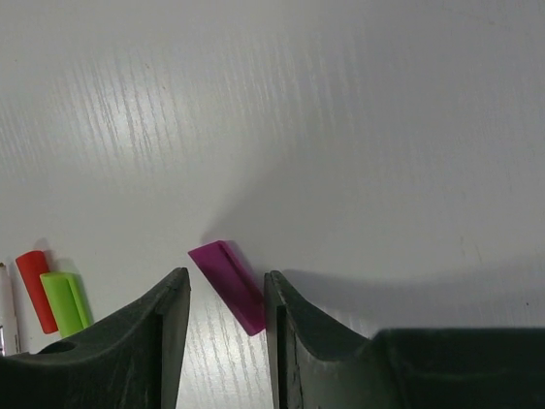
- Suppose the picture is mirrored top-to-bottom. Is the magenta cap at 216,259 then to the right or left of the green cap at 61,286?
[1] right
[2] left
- 1
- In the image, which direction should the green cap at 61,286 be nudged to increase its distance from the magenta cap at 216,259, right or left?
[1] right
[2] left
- 2
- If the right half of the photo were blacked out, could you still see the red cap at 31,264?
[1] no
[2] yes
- 2
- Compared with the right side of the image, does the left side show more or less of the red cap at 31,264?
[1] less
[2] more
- 2
